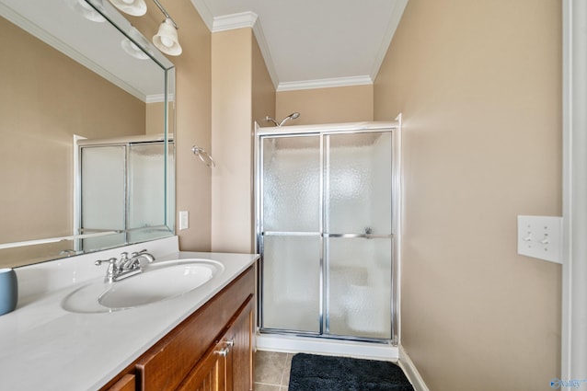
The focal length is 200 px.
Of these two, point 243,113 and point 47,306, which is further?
point 243,113

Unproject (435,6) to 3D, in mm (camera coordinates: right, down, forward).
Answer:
(698, -926, 1002)

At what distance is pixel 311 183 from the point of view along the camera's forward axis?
167 cm

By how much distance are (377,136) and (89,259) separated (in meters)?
1.79

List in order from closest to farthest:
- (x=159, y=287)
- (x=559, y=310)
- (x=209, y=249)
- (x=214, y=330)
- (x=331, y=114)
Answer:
(x=559, y=310) → (x=214, y=330) → (x=159, y=287) → (x=209, y=249) → (x=331, y=114)

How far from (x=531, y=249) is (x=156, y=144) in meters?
1.55

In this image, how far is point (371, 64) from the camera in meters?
2.09

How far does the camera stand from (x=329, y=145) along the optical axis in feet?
5.38

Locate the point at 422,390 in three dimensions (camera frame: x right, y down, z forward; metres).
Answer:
(0.72, 1.08, 1.13)

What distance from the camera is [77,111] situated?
0.75 meters

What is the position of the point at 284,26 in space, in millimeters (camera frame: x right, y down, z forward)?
(-70, -1340, 1616)

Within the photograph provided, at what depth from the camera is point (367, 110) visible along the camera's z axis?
235 cm

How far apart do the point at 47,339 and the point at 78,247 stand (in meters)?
0.45

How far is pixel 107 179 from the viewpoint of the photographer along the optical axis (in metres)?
0.86

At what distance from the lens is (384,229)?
5.17 feet

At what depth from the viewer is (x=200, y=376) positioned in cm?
62

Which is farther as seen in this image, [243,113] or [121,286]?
[243,113]

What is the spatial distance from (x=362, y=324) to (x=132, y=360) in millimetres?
1640

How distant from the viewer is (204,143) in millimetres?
1459

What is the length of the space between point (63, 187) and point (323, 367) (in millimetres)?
1735

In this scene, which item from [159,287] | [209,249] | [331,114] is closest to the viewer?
[159,287]

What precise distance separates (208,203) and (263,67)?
1337 millimetres

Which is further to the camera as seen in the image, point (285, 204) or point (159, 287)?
point (285, 204)
